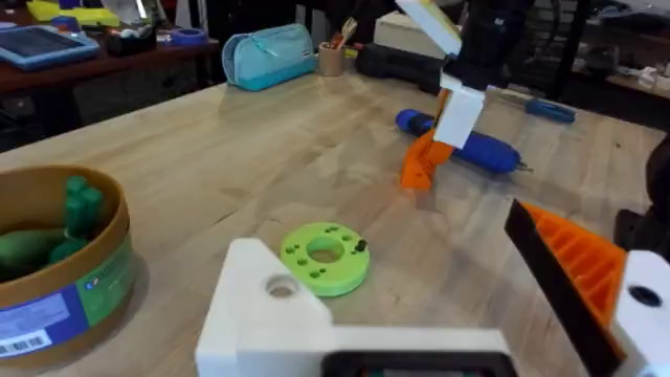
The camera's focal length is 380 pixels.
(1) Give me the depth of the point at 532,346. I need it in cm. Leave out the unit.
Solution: 33
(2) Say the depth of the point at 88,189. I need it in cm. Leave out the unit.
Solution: 31
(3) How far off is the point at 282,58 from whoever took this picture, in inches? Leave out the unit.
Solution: 29
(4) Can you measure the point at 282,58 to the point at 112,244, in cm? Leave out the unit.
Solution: 56
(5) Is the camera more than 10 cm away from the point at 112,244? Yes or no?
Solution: yes
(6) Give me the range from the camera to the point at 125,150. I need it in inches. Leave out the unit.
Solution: 21
